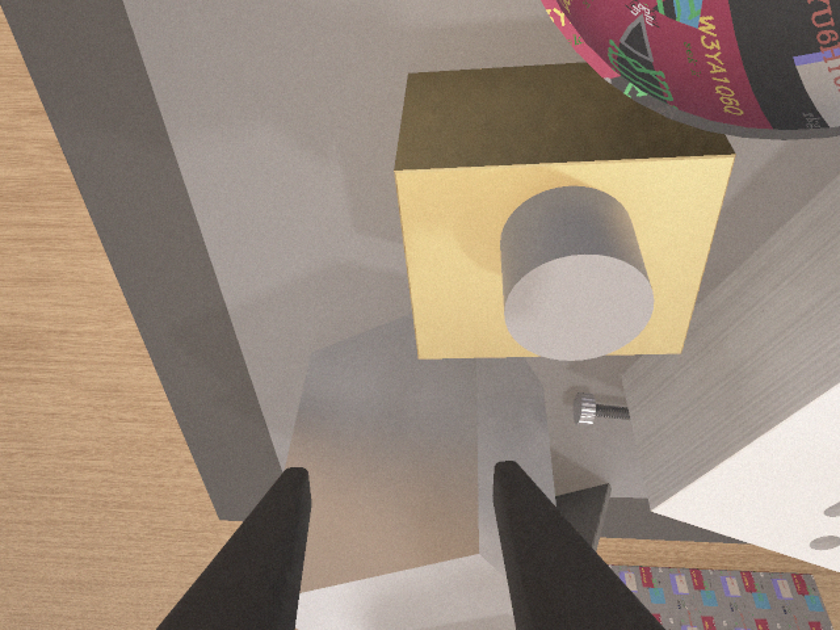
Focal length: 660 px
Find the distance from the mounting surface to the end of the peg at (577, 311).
around 1.0 inches
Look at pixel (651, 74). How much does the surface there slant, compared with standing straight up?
around 9°
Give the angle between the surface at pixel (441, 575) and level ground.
around 0°
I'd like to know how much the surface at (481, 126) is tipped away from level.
around 90°
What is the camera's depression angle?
around 46°
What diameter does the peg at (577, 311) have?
around 1.3 inches
